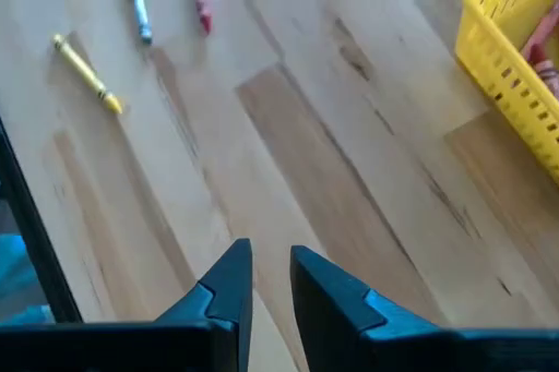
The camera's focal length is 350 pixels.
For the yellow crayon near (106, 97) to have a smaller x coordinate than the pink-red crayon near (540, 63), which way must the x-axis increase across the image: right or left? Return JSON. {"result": "right"}
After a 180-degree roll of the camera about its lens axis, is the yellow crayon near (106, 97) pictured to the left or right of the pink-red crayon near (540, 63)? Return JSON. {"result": "right"}
